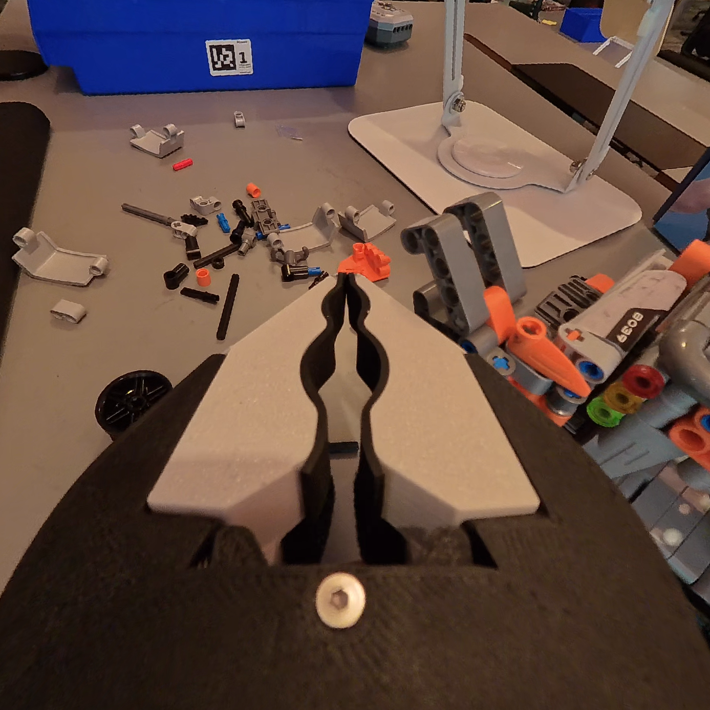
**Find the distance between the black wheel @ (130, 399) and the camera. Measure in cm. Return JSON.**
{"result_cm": 17.6}

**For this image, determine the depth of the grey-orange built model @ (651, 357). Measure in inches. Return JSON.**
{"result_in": 4.0}

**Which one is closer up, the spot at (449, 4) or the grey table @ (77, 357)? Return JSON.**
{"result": "grey table @ (77, 357)"}

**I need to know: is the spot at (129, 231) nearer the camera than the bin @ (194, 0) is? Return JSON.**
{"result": true}

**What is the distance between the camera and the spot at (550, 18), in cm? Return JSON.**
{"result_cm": 219.9}

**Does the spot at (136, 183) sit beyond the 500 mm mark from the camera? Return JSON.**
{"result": false}

